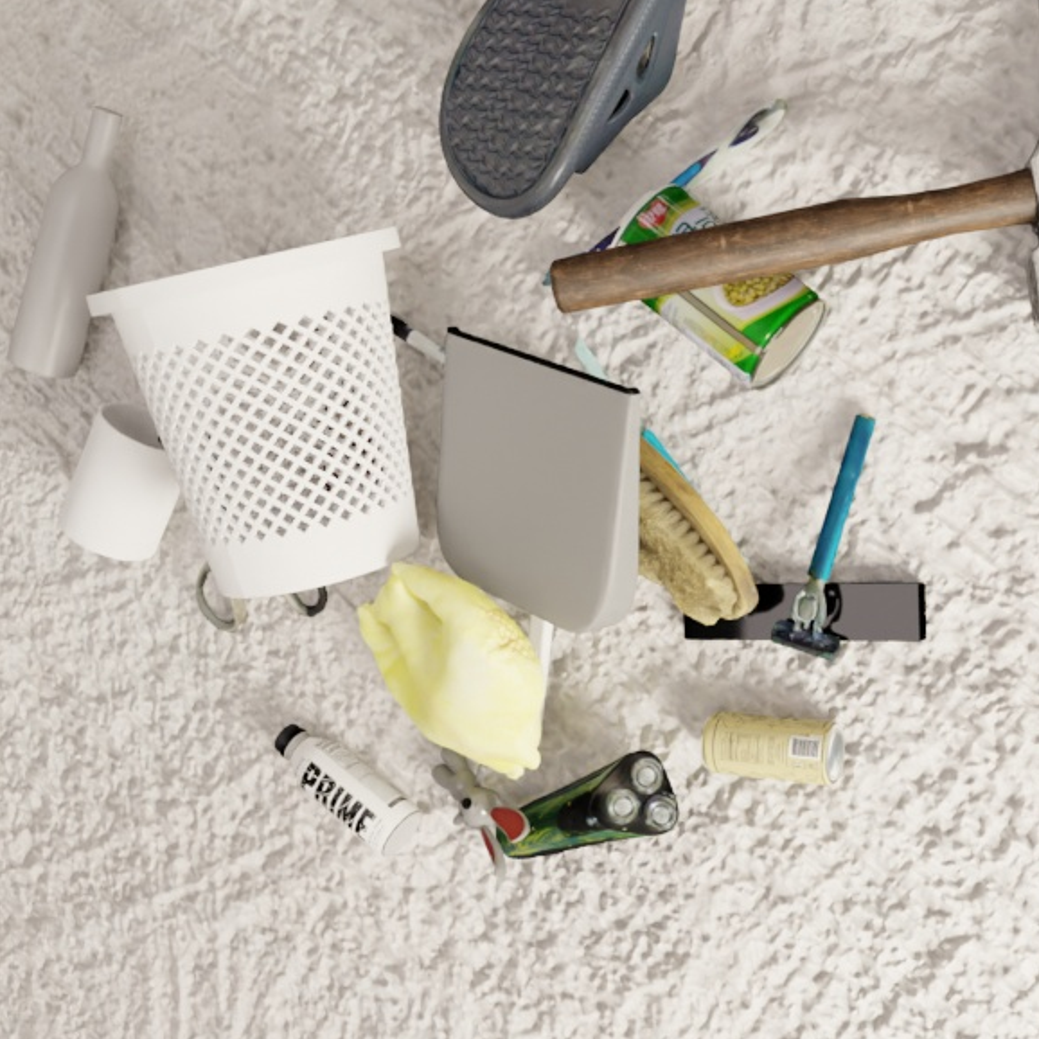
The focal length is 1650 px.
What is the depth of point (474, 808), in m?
1.069
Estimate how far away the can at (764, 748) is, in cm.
99.5
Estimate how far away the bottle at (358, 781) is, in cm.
114.9
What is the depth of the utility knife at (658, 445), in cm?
102.2
